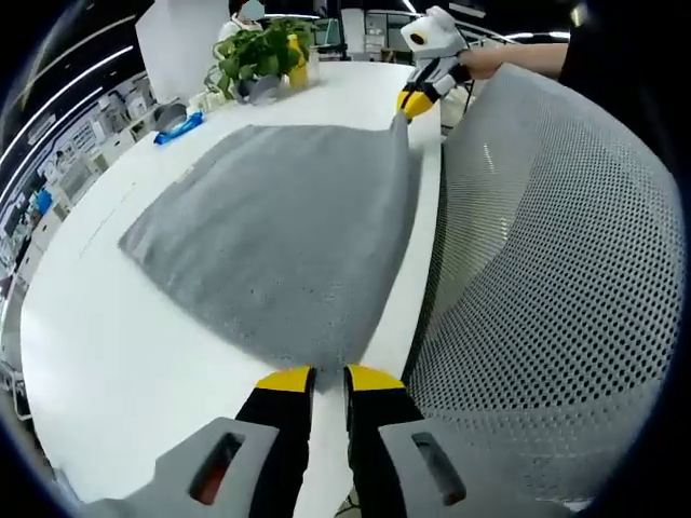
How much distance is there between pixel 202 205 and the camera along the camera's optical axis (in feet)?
0.80

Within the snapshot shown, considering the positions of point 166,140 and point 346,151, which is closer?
point 346,151

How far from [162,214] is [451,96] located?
112.8 centimetres

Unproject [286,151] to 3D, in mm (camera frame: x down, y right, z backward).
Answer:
(-161, -72, -299)

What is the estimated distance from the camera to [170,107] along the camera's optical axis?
401 mm

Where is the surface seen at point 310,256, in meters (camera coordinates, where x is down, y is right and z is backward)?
(-0.005, -0.022, -0.190)

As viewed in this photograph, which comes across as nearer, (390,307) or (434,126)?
(390,307)

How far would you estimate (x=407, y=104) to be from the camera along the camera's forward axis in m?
0.24

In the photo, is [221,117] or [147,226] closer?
[147,226]

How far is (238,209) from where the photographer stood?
0.23 m

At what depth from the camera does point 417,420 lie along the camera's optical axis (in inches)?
2.29

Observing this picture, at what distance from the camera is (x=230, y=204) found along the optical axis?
239 millimetres

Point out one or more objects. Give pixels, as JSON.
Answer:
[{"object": "table", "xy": [130, 345]}]

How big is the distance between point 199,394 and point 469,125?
0.44 meters

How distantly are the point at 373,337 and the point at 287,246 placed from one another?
0.10 metres

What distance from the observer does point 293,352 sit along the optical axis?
14.6 centimetres

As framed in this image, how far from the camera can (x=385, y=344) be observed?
5.82 inches
